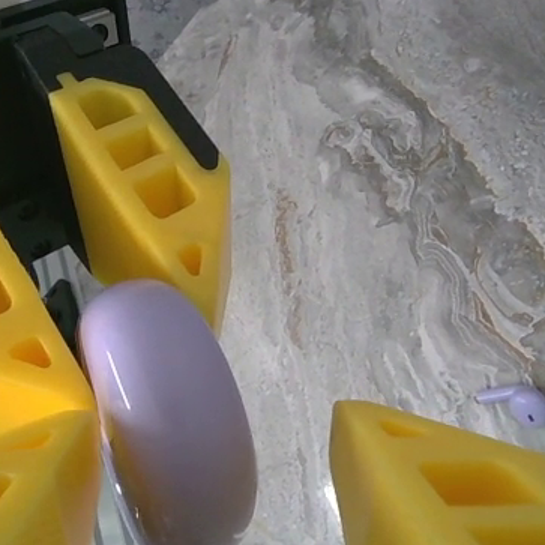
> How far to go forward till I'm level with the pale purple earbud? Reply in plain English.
The remaining forward travel before the fingers are even with the pale purple earbud is 12.1 cm.
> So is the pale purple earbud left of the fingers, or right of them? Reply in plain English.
Relative to the gripper, the pale purple earbud is on the right.
